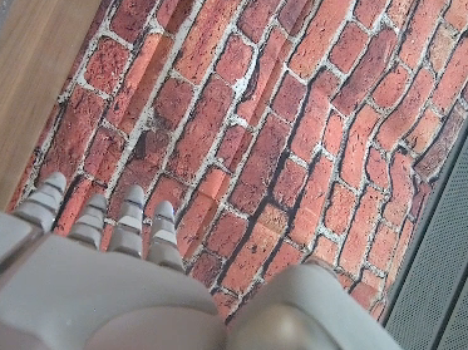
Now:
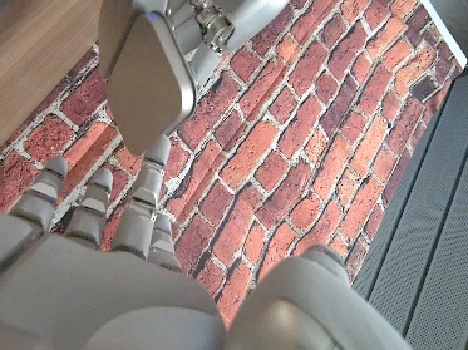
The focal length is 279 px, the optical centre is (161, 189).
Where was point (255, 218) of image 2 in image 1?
[332, 108]
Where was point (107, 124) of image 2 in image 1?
[160, 35]
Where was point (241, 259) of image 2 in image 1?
[321, 152]
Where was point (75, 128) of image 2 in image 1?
[130, 47]
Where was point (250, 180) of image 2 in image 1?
[324, 63]
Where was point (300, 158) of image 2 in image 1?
[382, 24]
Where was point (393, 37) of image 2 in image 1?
out of view
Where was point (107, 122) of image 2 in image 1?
[160, 32]
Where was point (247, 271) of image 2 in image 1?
[329, 164]
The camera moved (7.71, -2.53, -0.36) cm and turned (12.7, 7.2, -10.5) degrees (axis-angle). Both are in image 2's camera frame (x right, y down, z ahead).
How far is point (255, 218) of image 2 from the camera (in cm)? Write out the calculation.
In image 1: (332, 108)
Lens distortion: small, but non-square pixels can throw off triangulation
Estimated depth ≈ 65.8 cm
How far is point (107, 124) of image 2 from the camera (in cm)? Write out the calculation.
In image 1: (160, 35)
Lens distortion: small, but non-square pixels can throw off triangulation
Estimated depth ≈ 55.2 cm
